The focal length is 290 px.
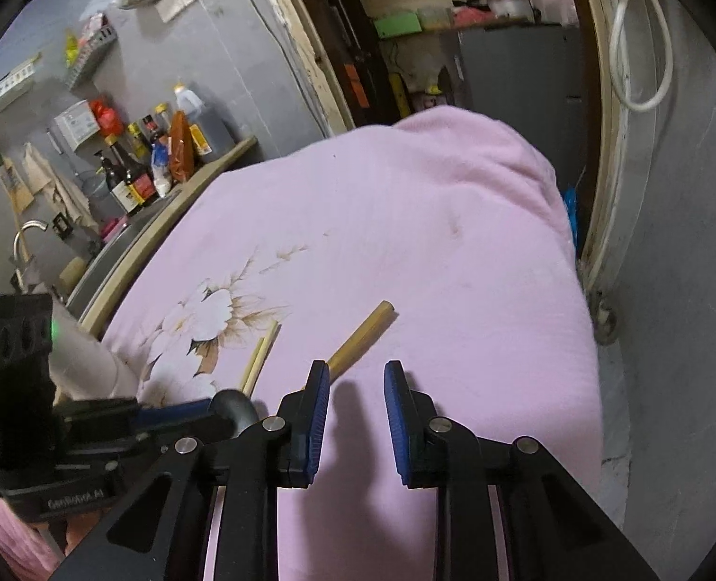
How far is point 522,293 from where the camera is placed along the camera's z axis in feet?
0.440

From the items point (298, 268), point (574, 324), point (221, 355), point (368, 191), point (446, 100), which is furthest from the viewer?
point (446, 100)

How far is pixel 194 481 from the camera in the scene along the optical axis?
0.052 meters

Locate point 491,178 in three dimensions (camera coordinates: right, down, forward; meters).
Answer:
(0.100, -0.084, 0.190)

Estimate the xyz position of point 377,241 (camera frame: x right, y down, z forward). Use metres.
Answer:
(0.013, -0.034, 0.202)

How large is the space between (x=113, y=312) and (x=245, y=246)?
12.56 inches

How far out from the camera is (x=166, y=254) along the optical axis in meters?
0.346

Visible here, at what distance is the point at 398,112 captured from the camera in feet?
4.460

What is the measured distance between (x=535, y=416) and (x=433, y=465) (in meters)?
0.061

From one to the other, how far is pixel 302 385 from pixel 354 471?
0.057 meters

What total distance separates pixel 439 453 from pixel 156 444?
0.129 m

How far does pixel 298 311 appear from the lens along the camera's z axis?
188 millimetres

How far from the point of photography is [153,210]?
60.4 cm

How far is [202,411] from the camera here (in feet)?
0.460

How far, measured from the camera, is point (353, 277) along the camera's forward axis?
189 millimetres

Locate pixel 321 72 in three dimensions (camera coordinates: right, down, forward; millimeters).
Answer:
(-81, -508, 536)

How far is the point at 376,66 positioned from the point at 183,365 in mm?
1491

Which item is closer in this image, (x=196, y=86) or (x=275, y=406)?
(x=275, y=406)

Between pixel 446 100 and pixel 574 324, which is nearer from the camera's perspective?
pixel 574 324

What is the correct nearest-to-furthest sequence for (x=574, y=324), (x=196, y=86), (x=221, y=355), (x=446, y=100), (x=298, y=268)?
1. (x=574, y=324)
2. (x=221, y=355)
3. (x=298, y=268)
4. (x=196, y=86)
5. (x=446, y=100)

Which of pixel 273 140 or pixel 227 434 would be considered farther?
pixel 273 140

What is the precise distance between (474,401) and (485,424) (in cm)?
1.2

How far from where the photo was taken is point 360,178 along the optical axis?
26.4 centimetres
